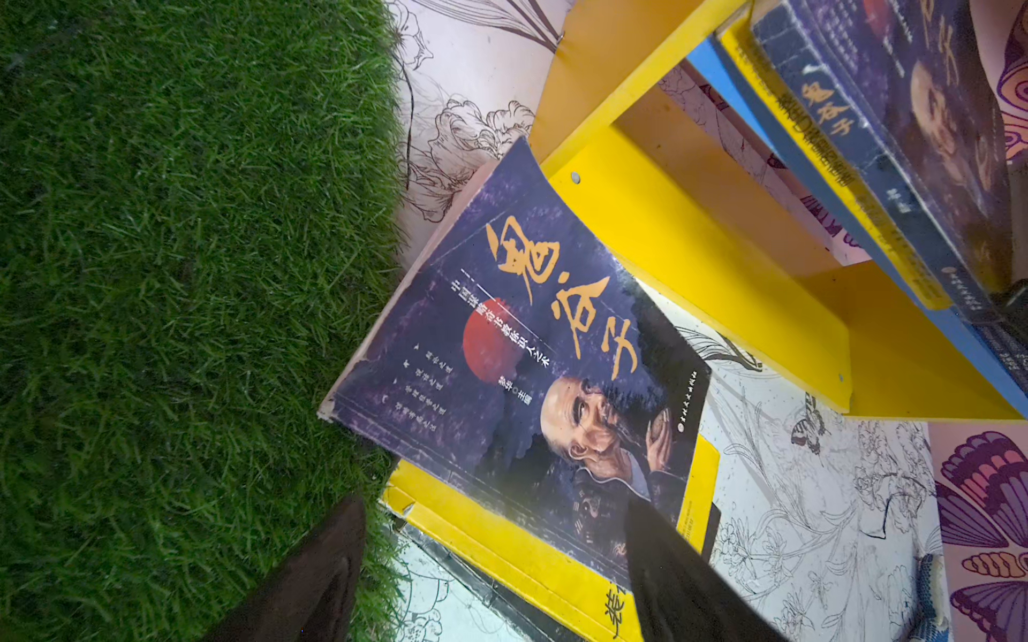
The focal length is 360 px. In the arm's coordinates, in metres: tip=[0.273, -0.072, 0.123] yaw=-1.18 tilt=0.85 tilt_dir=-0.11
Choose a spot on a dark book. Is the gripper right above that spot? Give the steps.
Dark book: at (876, 63)
Where the gripper would land: (403, 477)
Gap right in the picture ~ 0.132 m
Gap up in the picture ~ 0.145 m
Picture right, in the arm's axes = (cos(yaw), sin(yaw)) = (cos(-1.18), sin(-1.18)) = (0.381, -0.925)
Picture up, in the arm's axes = (-sin(yaw), cos(yaw)) = (0.925, 0.381)
Move = gap right * picture right + gap up * picture up = 0.132 * (0.381, -0.925) + 0.145 * (0.925, 0.381) = (0.184, -0.067) m
Goal = tip + move = (0.273, -0.072) + (0.184, -0.067) = (0.457, -0.139) m
Length of the move = sqrt(0.184**2 + (-0.067)**2) = 0.196 m
Lined up (within 0.02 m)? 0.196 >= 0.02, so no
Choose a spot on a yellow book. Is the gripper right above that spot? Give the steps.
Yellow book: at (740, 45)
Where the gripper would land: (403, 477)
Gap right in the picture ~ 0.095 m
Gap up in the picture ~ 0.159 m
Picture right, in the arm's axes = (cos(yaw), sin(yaw)) = (cos(-1.18), sin(-1.18)) = (0.381, -0.925)
Picture up, in the arm's axes = (-sin(yaw), cos(yaw)) = (0.925, 0.381)
Move = gap right * picture right + gap up * picture up = 0.095 * (0.381, -0.925) + 0.159 * (0.925, 0.381) = (0.183, -0.027) m
Goal = tip + move = (0.273, -0.072) + (0.183, -0.027) = (0.456, -0.099) m
Length of the move = sqrt(0.183**2 + (-0.027)**2) = 0.185 m
Lined up (within 0.02 m)? 0.185 >= 0.02, so no
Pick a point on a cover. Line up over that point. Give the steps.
Cover: at (526, 377)
Where the gripper would land: (403, 477)
Gap right in the picture ~ 0.056 m
Gap up in the picture ~ 0.042 m
Picture right, in the arm's axes = (cos(yaw), sin(yaw)) = (cos(-1.18), sin(-1.18)) = (0.381, -0.925)
Picture up, in the arm's axes = (-sin(yaw), cos(yaw)) = (0.925, 0.381)
Move = gap right * picture right + gap up * picture up = 0.056 * (0.381, -0.925) + 0.042 * (0.925, 0.381) = (0.060, -0.036) m
Goal = tip + move = (0.273, -0.072) + (0.060, -0.036) = (0.333, -0.108) m
Length of the move = sqrt(0.060**2 + (-0.036)**2) = 0.070 m
Lined up already (within 0.02 m)? 0.070 >= 0.02, so no
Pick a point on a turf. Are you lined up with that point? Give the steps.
Turf: at (201, 185)
Where the gripper would land: (403, 477)
Gap right in the picture ~ -0.093 m
Gap up in the picture ~ 0.116 m
Picture right, in the arm's axes = (cos(yaw), sin(yaw)) = (cos(-1.18), sin(-1.18)) = (0.381, -0.925)
Picture up, in the arm's axes = (-sin(yaw), cos(yaw)) = (0.925, 0.381)
Move = gap right * picture right + gap up * picture up = -0.093 * (0.381, -0.925) + 0.116 * (0.925, 0.381) = (0.072, 0.130) m
Goal = tip + move = (0.273, -0.072) + (0.072, 0.130) = (0.345, 0.058) m
Length of the move = sqrt(0.072**2 + 0.130**2) = 0.149 m
Lined up (within 0.02 m)? 0.149 >= 0.02, so no
